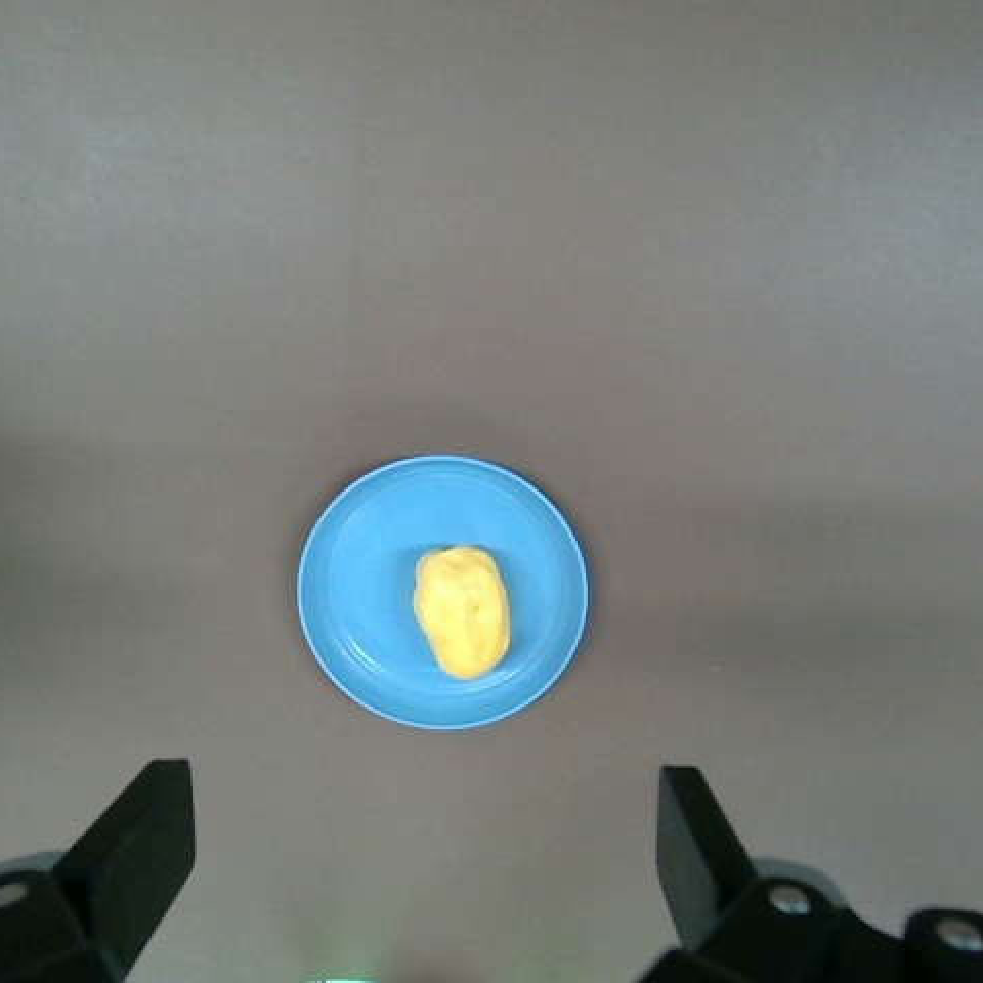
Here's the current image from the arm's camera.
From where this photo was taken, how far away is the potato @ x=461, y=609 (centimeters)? 50.8
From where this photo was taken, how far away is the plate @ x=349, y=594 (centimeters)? 56.0
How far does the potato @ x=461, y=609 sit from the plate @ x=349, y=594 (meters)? 0.096
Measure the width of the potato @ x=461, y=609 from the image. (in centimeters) 6.0
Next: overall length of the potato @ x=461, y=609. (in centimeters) 8.9
